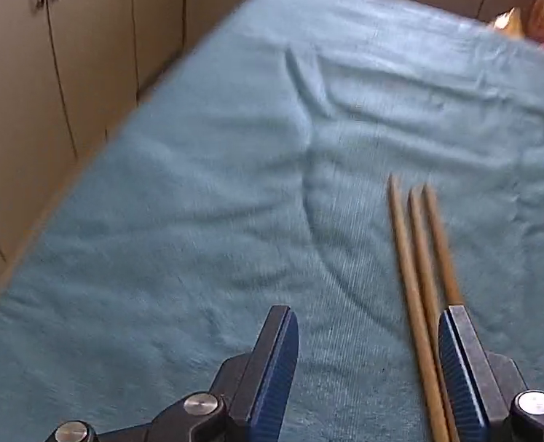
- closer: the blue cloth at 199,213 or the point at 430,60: the blue cloth at 199,213
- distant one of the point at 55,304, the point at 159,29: the point at 159,29
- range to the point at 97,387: 19.7 centimetres
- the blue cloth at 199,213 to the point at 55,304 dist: 10.4 centimetres
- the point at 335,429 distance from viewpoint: 19.3 centimetres
